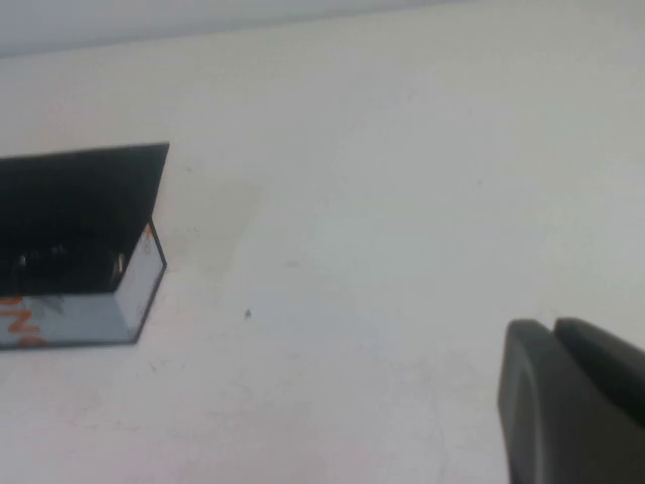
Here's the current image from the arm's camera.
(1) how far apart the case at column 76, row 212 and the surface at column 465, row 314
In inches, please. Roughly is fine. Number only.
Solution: 10
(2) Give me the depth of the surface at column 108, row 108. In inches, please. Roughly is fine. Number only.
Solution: 24
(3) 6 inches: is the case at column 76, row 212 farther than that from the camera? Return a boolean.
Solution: true
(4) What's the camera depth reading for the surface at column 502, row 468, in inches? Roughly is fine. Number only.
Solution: 11
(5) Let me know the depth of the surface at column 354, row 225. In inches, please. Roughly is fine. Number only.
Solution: 17
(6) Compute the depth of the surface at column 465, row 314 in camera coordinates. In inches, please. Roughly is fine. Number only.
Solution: 14
